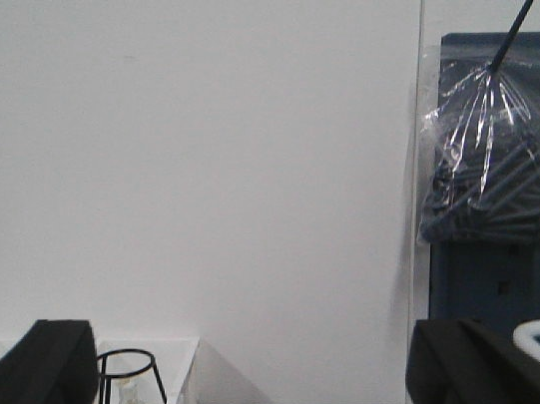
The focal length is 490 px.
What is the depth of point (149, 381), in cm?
64.5
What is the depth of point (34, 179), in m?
0.717
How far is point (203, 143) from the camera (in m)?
0.702
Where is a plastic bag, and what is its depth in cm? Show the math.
Location: (494, 127)
Edge pixels: (491, 242), (495, 72)
Apparent size = √((495 - 491)² + (242 - 72)²) = 170 px
Actual size ≈ 21.7 cm
Depth = focal length · actual size / apparent size = 490 · 21.7 / 170 = 62.5 cm
